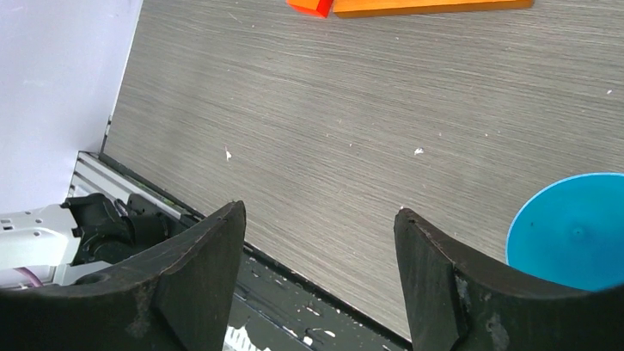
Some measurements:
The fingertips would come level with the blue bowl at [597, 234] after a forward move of 7 cm.
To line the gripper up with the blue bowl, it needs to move 22 cm right.
